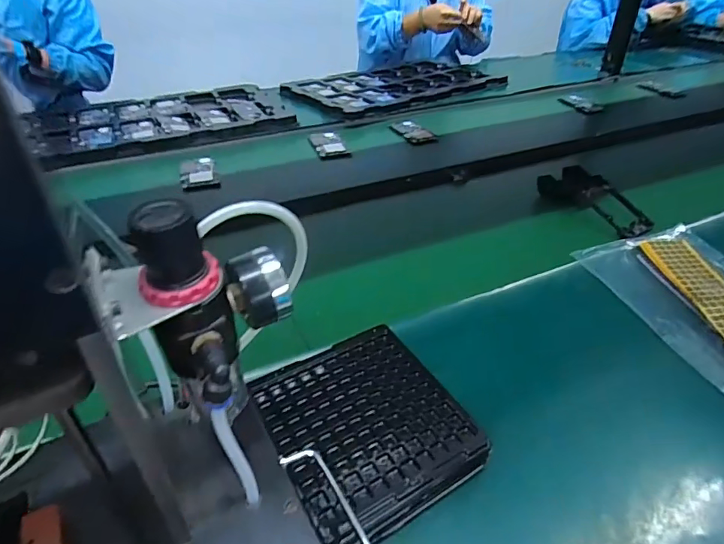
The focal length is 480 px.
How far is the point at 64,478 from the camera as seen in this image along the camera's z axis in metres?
0.290

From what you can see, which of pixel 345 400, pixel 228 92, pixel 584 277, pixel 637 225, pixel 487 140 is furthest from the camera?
pixel 228 92

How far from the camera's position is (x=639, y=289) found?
0.609m

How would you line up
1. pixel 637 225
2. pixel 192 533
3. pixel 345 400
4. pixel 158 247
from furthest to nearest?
pixel 637 225 → pixel 345 400 → pixel 192 533 → pixel 158 247

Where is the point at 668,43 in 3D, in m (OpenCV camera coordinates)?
(1.141, -0.848, 1.784)

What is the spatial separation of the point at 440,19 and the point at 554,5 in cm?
117.4

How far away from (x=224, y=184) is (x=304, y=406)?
565mm

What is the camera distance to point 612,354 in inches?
21.46

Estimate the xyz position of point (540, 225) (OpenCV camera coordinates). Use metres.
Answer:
(0.293, -0.077, 0.788)

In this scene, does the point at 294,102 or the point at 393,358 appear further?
the point at 294,102

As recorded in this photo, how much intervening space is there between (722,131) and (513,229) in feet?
2.361

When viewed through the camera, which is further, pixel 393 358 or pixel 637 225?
pixel 637 225

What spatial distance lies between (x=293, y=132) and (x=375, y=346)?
0.694 metres

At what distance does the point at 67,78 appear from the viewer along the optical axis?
119.6 centimetres

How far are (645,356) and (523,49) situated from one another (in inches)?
93.92

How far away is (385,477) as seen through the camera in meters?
0.371

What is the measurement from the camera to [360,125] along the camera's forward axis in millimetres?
1079

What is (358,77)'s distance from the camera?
1379mm

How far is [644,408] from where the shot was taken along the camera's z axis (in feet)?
1.622

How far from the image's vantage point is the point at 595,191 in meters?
0.772

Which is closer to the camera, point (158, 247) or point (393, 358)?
point (158, 247)

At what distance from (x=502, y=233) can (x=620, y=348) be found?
292 mm

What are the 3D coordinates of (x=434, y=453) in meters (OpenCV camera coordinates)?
(0.059, 0.147, 0.388)
